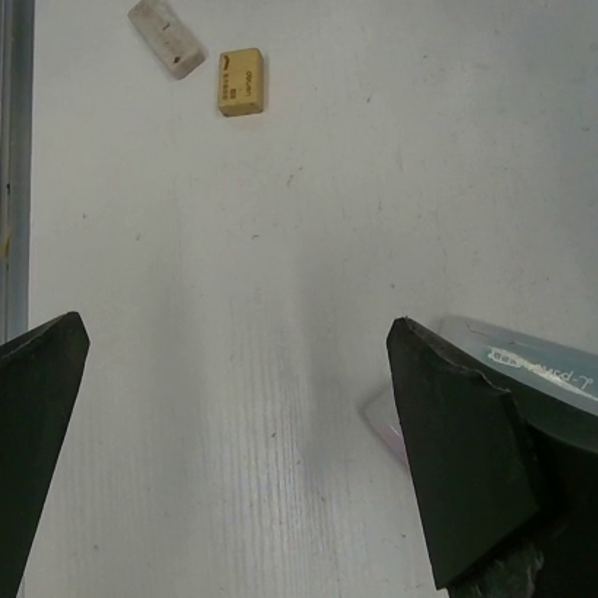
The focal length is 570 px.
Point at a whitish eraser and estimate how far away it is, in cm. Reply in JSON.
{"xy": [165, 34], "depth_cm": 32.2}
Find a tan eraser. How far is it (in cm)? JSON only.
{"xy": [241, 80], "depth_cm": 29.7}
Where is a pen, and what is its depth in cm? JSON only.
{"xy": [579, 377], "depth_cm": 21.8}
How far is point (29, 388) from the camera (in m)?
0.116
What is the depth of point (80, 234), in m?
0.318
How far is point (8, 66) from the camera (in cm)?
37.5
